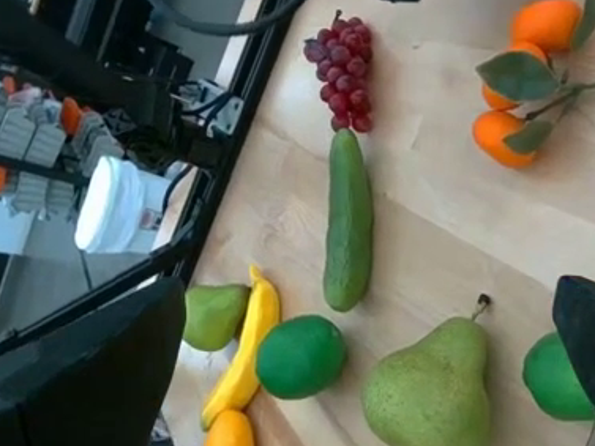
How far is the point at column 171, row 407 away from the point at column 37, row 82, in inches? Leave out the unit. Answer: 17.4
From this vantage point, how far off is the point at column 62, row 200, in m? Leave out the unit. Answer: 2.609
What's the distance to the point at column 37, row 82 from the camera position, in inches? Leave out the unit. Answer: 20.7
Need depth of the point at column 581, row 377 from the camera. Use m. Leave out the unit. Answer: 0.096
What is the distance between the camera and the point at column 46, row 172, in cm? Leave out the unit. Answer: 248.5
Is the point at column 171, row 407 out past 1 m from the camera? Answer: no
